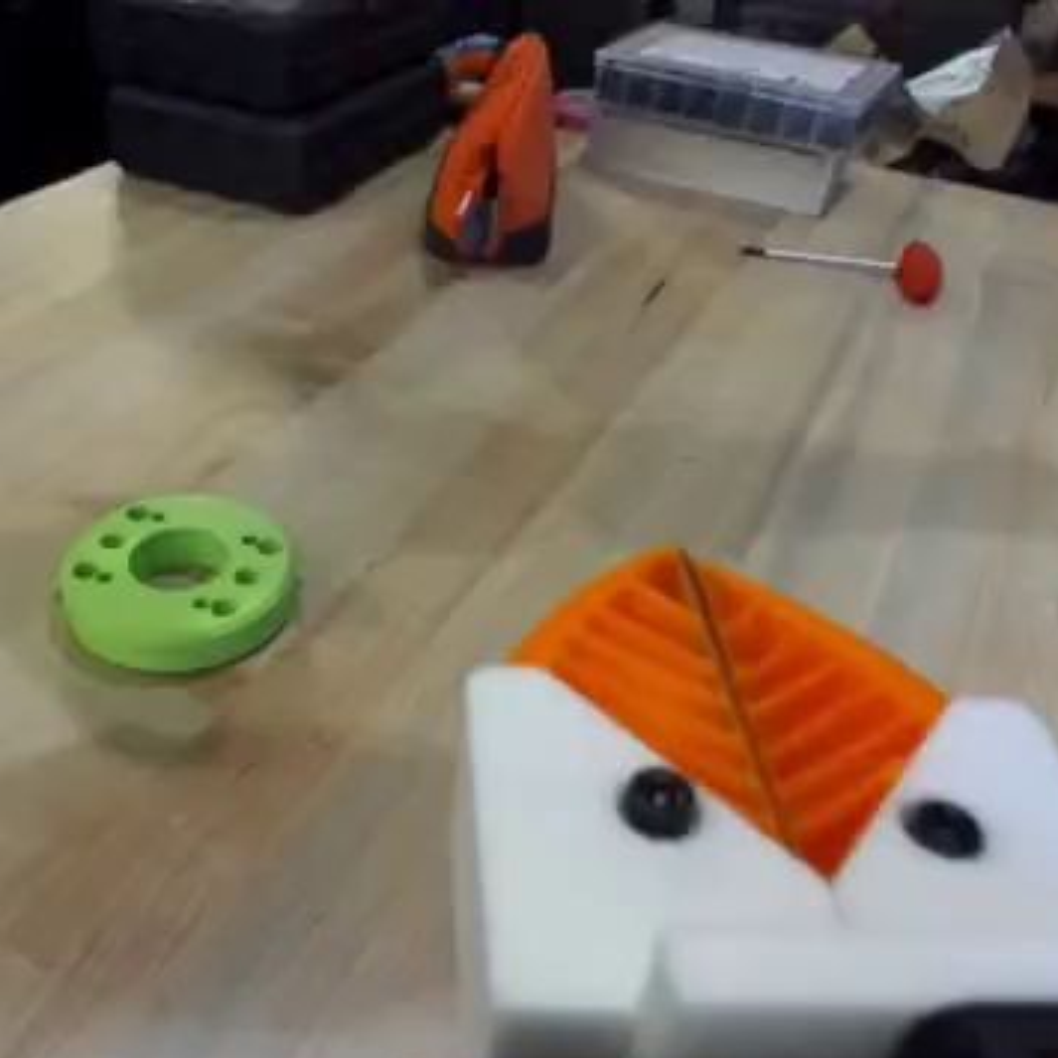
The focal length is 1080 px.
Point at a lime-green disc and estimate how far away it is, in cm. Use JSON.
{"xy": [177, 567], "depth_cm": 43.6}
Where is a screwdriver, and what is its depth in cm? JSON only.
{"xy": [913, 269], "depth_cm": 68.1}
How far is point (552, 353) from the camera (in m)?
0.61
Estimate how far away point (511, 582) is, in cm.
44.8
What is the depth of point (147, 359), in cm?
57.9
